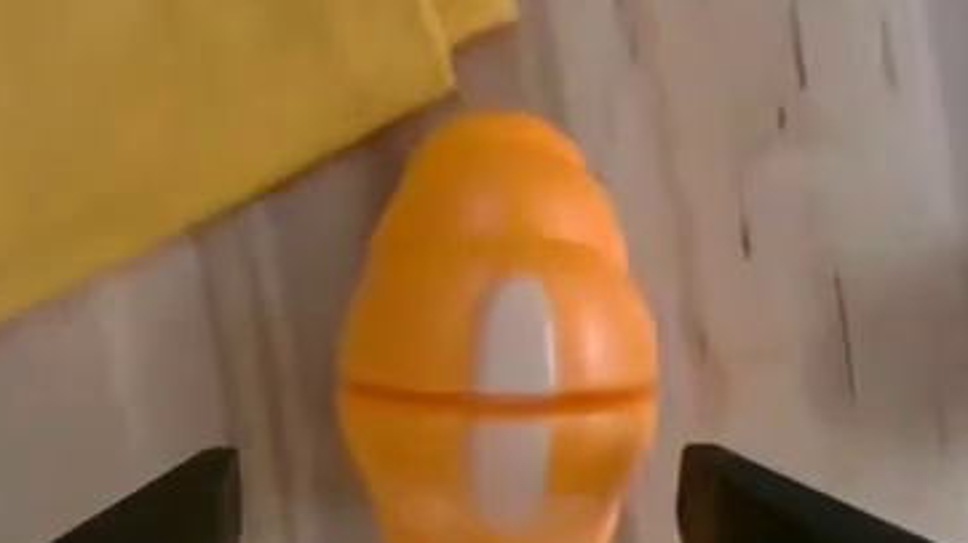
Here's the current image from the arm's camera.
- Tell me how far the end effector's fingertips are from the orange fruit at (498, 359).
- 0.017 meters
